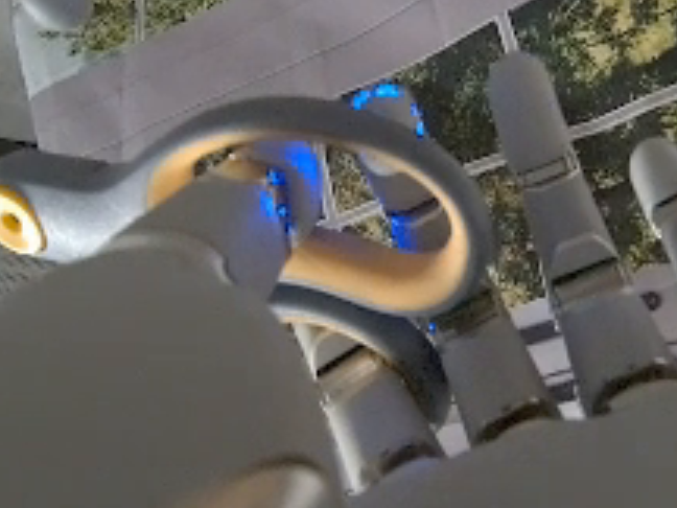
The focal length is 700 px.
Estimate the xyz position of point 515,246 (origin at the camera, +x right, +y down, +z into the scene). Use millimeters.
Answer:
(148, -6, 556)

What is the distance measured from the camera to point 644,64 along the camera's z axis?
52.4 centimetres

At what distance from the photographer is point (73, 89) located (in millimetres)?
846

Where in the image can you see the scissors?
(214, 199)

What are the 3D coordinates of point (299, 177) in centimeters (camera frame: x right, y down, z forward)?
(-0.6, -1.3, 12.7)

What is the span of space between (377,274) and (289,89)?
59.4 centimetres

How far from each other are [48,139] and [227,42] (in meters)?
0.246

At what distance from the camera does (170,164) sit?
0.446 ft

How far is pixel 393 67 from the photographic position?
652 millimetres

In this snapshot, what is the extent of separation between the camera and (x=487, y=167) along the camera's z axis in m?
0.593

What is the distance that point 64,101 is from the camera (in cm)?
84.8

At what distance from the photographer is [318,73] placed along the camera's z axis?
2.277ft

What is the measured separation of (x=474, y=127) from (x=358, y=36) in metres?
0.152

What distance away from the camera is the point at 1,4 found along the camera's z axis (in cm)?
125.0
